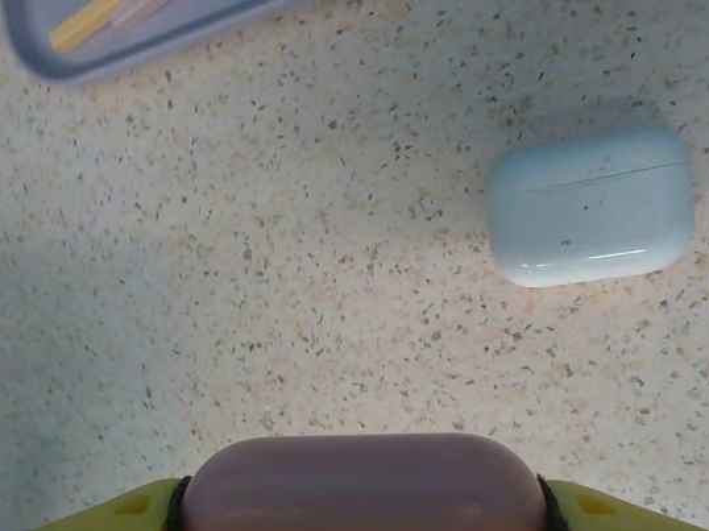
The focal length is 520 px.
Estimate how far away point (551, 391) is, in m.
0.183
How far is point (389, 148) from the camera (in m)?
0.191
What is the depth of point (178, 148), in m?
0.221
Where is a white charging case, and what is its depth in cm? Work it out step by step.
Pixel: (592, 207)
Edge pixels: (581, 137), (600, 278)
Size in the image = sqrt((600 - 581)**2 + (278 - 137)**2) = 142 px
Real size ~ 4.3 cm
Distance = focal length * real size / size in the image = 520 * 4.3 / 142 = 15.7 cm
